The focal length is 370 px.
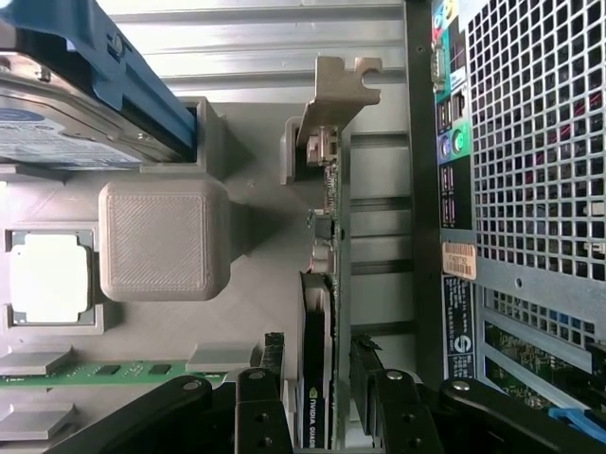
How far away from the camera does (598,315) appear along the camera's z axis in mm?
108

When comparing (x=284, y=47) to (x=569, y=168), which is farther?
(x=284, y=47)

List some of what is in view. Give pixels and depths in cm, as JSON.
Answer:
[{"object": "gpu", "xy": [315, 397], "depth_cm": 15.4}, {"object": "grey holder", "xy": [162, 237], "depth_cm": 8.6}]

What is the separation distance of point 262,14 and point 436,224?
6.55 inches

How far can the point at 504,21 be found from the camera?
0.483ft

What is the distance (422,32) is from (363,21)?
0.040 meters

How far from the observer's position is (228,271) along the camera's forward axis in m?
0.098

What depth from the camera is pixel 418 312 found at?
0.734 ft

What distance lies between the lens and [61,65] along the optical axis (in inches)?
3.26

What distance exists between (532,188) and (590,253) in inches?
1.32

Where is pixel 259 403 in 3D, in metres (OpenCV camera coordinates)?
(-0.010, 0.041, 0.088)

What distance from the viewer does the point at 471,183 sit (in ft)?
0.593

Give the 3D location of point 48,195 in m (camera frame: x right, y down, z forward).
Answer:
(-0.151, -0.021, 0.220)

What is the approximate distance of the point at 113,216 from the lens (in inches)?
3.39

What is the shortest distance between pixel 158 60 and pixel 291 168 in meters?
0.116

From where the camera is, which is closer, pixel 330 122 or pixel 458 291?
pixel 330 122

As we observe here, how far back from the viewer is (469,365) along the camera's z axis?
8.68 inches

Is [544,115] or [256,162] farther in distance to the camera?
[256,162]
